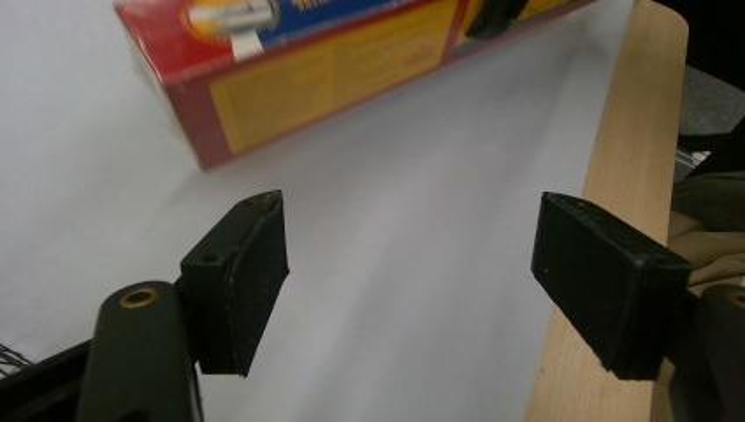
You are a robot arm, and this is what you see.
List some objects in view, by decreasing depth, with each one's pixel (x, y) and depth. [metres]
red and yellow box: [238, 78], 0.162 m
black plastic object: [612, 282], 0.094 m
black plastic object: [231, 282], 0.087 m
black plastic object: [139, 366], 0.066 m

